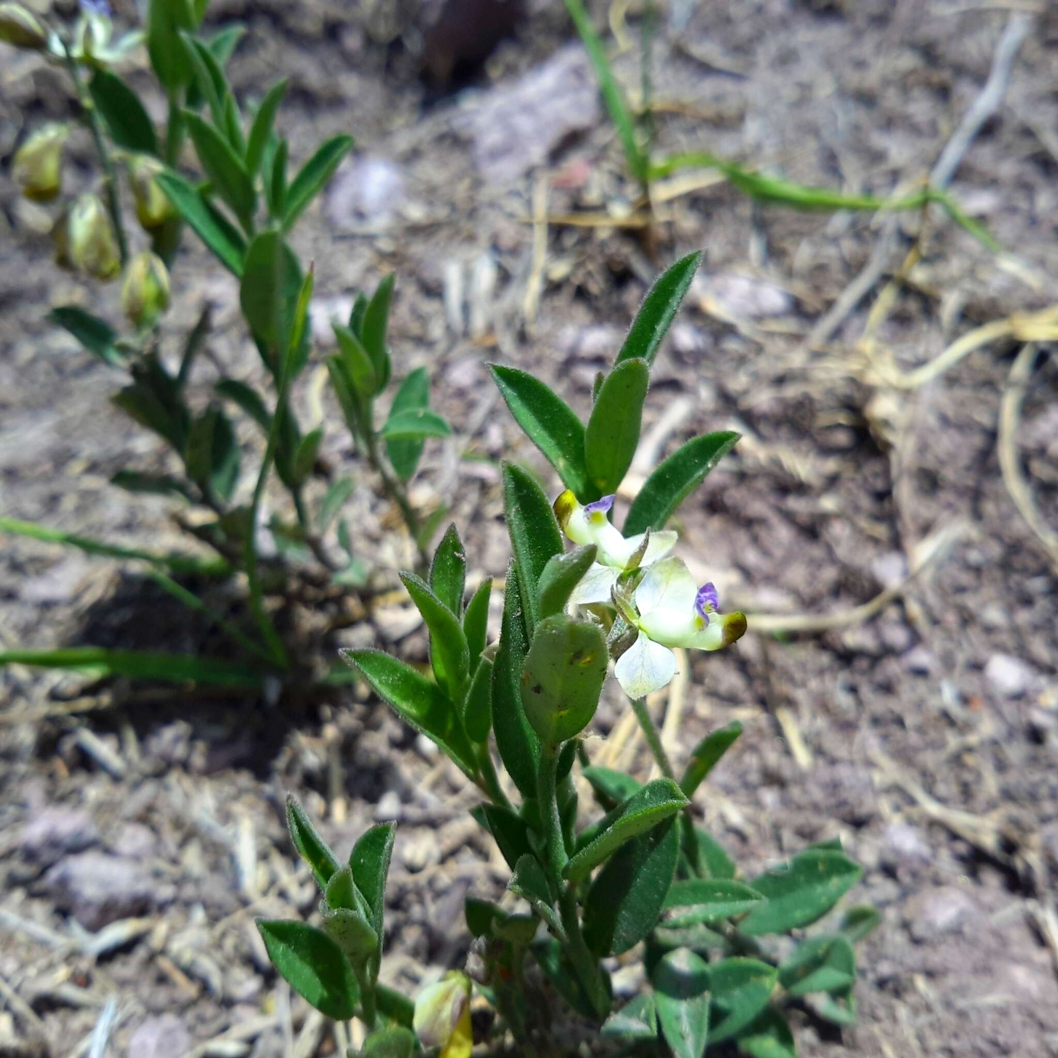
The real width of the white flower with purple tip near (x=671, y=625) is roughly 11 millimetres.
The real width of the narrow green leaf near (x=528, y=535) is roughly 4 millimetres.
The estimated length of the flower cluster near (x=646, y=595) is 17 millimetres.
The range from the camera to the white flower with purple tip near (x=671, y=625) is 124 millimetres.
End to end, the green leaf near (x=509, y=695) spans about 20 millimetres.
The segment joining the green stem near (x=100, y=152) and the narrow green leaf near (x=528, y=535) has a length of 78 millimetres.
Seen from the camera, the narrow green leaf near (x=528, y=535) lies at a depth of 128 millimetres.
